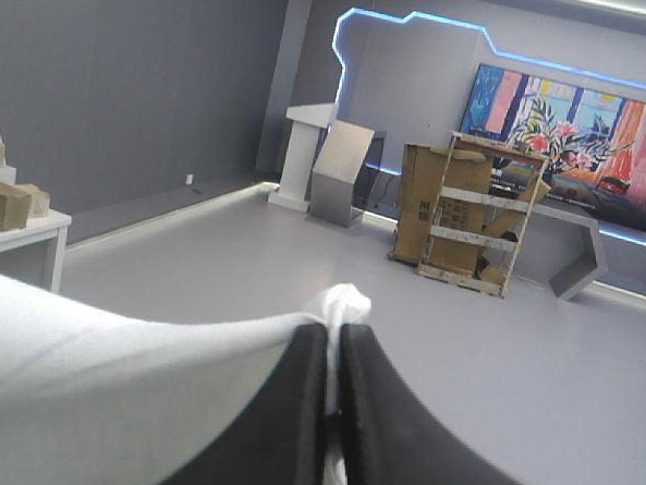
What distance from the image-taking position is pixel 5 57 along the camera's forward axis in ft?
8.868

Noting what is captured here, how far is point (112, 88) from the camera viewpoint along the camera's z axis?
3587 millimetres

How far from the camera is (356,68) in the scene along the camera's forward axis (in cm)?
626.2

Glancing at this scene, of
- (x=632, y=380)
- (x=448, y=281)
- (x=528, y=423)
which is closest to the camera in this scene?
(x=528, y=423)

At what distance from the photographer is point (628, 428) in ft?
10.634

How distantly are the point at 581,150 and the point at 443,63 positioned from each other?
1737 millimetres

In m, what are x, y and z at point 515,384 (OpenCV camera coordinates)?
(1.211, 0.888, 3.442)

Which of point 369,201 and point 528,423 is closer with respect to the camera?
point 528,423

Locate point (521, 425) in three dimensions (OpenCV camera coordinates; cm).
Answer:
(107.8, 99.3, 299.1)

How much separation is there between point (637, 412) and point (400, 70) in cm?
418.2

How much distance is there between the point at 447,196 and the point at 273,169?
98.27 inches

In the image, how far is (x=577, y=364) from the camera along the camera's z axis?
397.6cm

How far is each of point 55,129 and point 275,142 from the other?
11.662ft

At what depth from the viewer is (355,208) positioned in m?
6.104

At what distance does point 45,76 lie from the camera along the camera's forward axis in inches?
117.85

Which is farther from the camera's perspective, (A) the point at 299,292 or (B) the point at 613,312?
(B) the point at 613,312

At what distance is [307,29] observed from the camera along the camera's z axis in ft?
20.782

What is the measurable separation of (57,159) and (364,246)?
3031 mm

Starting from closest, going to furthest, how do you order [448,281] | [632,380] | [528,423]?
1. [528,423]
2. [632,380]
3. [448,281]

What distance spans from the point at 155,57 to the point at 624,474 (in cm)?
389.8

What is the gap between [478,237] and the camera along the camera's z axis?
16.524 ft

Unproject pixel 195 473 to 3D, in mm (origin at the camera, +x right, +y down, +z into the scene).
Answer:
(-16, 28, 68)
